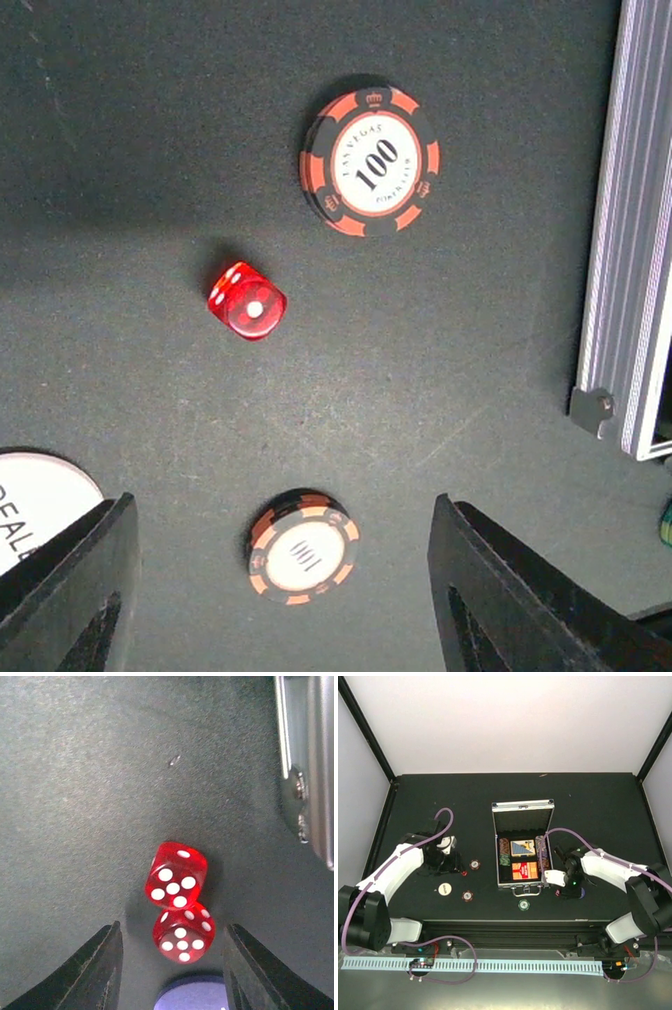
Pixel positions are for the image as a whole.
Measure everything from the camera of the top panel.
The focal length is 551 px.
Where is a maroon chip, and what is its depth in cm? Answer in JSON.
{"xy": [303, 547], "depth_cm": 18.3}
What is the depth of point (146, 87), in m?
0.133
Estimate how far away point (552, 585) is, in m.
0.062
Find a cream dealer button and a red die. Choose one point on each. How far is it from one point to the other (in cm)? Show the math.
Cream dealer button: at (14, 518), depth ≈ 15.3 cm
Red die: at (246, 300), depth ≈ 14.2 cm
Difference in the image plane ≈ 8.9 cm
Depth difference = 15.3 - 14.2 = 1.1 cm
Straight-line distance = √(difference in the image plane² + depth difference²) = √(8.9² + 1.1²) = 9.0 cm
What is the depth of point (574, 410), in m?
0.209
